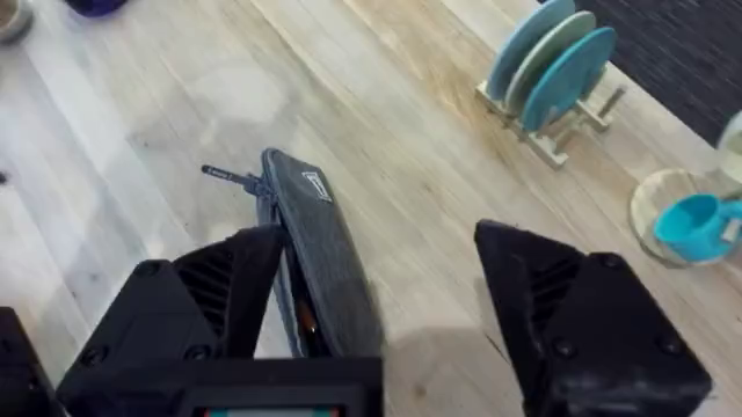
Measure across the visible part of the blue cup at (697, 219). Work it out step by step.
Real size ≈ 6.0 cm
Edge pixels: (693, 262), (701, 194)
Size in the image = √((701 − 693)² + (262 − 194)²) = 68 px
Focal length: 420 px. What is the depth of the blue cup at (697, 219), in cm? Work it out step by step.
Distance from the camera = focal length × real size ÷ size in the image = 420 × 6.0 ÷ 68 = 37.1 cm
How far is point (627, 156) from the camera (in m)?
0.45
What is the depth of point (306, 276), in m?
0.35
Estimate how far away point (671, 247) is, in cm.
37.1
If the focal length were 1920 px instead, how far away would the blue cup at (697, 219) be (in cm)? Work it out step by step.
Distance from the camera = focal length × real size ÷ size in the image = 1920 × 6.0 ÷ 68 = 169.4 cm
